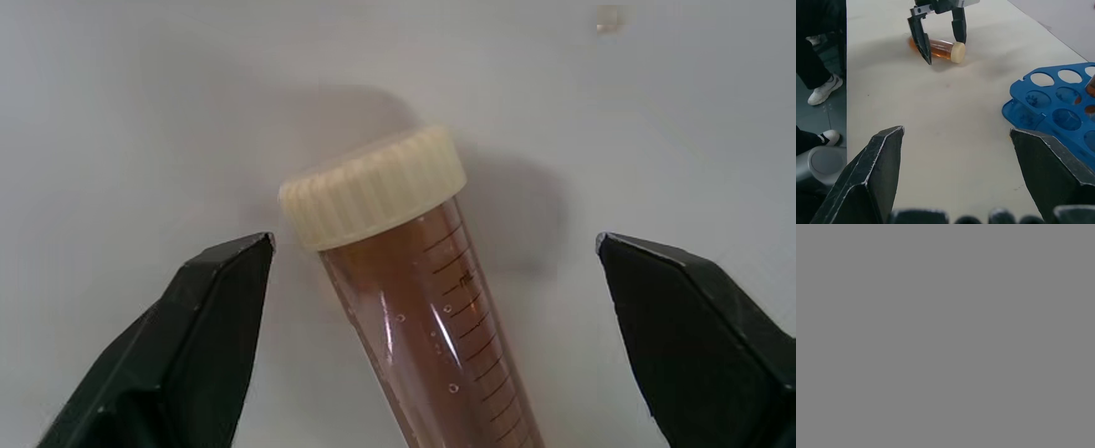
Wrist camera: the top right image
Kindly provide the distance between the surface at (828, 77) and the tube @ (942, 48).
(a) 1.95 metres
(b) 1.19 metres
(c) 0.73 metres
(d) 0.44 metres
b
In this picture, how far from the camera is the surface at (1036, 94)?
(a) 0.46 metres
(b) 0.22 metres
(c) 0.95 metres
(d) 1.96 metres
b
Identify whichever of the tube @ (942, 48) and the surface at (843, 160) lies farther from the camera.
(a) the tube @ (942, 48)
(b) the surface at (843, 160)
b
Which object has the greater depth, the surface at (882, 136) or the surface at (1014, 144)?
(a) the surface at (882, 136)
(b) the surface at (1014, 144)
b
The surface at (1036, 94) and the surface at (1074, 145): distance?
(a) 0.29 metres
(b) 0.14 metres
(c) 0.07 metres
c
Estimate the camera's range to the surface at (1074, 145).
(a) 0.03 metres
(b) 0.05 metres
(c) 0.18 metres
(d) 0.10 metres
c
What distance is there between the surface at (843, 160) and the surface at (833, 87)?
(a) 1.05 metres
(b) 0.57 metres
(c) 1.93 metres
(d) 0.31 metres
a
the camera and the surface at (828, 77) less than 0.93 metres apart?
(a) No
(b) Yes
a
